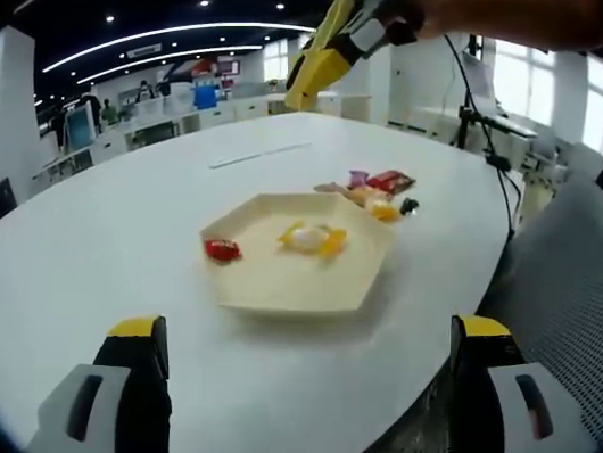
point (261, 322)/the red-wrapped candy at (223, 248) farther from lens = red-wrapped candy at (223, 248)
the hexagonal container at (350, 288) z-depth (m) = 0.23
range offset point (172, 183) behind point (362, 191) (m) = 0.11
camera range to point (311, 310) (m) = 0.18
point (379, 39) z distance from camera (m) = 0.16
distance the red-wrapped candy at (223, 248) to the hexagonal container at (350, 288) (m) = 0.15
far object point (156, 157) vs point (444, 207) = point (156, 157)
